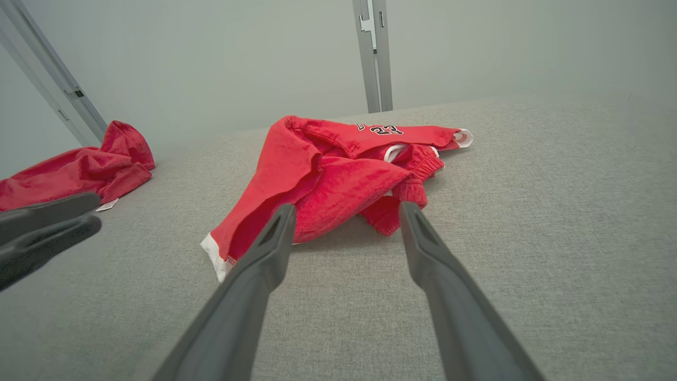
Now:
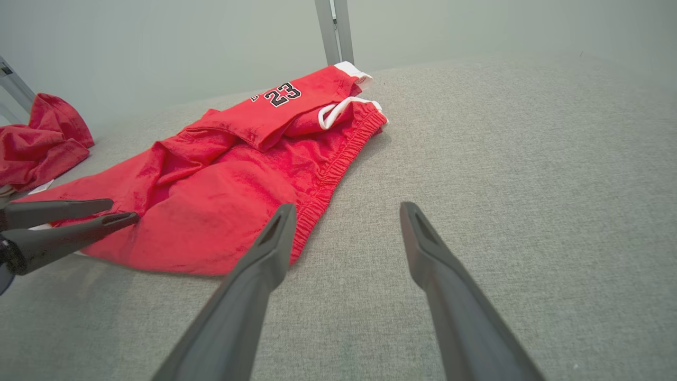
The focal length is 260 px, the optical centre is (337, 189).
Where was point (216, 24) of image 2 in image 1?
[265, 59]
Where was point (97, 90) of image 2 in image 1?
[154, 113]
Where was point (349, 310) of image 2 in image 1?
[402, 355]
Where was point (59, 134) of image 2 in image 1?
[128, 158]
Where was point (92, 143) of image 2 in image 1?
[153, 166]
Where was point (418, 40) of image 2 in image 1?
[456, 75]
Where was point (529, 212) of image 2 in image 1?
[586, 267]
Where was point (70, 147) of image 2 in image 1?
[136, 170]
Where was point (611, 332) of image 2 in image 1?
out of view
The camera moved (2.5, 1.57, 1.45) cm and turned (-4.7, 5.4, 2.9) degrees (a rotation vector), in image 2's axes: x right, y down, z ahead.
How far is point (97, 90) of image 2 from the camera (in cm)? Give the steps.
In image 1: (154, 113)
Lens distortion: too large to triangulate
Estimated depth ≈ 79.2 cm
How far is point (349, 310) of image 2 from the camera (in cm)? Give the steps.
In image 1: (402, 355)
Lens distortion: small
Corrected for the turn = (402, 355) rotated by (4.7, -5.4, -2.9) degrees = (381, 321)
Disparity in x = 381 - 349 = 32 px
Pixels from centre = 381 - 337 = 44 px
Depth = (focal length × move right - pixels from centre × move ahead) / disparity = (260 × 2.5 - 44 × 1.45) / 32 = (650 - 63.8) / 32 = 586.2 / 32 = 18.3 cm
